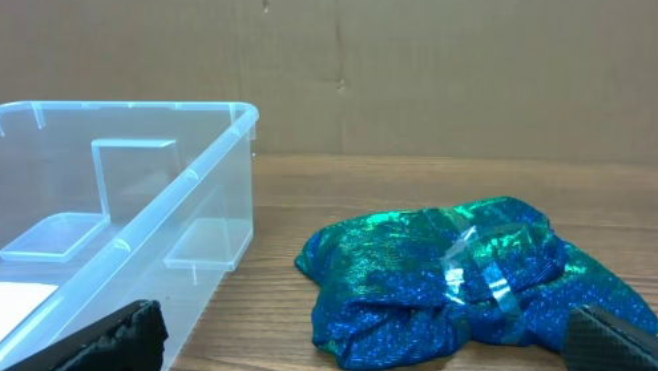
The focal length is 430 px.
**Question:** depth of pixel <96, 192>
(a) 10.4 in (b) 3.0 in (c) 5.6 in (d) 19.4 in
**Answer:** (d) 19.4 in

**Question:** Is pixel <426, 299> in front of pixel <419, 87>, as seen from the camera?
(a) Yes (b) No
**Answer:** (a) Yes

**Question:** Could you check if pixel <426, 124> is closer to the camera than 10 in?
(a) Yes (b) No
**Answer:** (b) No

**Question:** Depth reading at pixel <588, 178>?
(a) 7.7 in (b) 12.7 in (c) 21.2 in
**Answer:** (c) 21.2 in

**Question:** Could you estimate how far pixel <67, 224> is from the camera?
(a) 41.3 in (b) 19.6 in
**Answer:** (b) 19.6 in

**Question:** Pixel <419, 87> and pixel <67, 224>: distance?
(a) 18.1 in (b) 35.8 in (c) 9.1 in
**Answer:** (a) 18.1 in

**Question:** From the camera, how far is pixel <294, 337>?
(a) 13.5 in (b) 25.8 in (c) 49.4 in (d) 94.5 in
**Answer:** (a) 13.5 in

